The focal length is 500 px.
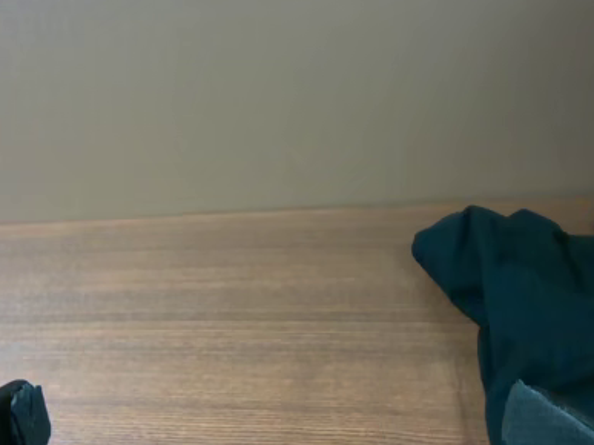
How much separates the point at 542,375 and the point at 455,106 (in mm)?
345

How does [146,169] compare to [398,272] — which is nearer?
[398,272]

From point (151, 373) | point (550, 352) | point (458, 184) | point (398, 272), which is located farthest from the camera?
point (458, 184)

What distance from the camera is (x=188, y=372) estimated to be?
380 mm

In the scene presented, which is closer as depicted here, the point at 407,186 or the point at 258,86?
the point at 258,86

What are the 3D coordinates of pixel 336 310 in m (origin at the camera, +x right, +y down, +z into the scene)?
(0.034, 0.077, 0.438)

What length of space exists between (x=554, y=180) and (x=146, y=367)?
50.2 centimetres

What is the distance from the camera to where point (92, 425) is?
0.337 m

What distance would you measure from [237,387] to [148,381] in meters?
0.071

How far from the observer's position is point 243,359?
1.274ft

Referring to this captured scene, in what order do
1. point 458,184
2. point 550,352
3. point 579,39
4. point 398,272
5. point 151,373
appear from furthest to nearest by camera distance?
1. point 458,184
2. point 579,39
3. point 398,272
4. point 151,373
5. point 550,352

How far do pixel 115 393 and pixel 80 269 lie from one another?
0.727 ft

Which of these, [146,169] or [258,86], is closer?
[258,86]

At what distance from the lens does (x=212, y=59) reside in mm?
560

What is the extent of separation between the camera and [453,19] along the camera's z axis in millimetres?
528

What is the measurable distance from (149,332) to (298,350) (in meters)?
0.136

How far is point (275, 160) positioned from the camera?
0.611m

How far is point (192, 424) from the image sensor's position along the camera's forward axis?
33.4 cm

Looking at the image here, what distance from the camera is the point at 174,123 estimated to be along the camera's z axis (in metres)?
0.597

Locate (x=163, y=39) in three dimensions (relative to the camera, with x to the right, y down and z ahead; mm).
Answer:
(-150, -206, 553)

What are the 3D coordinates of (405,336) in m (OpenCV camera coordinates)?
(0.086, 0.091, 0.399)

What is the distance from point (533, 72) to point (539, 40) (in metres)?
0.033

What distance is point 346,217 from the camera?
60.4 cm
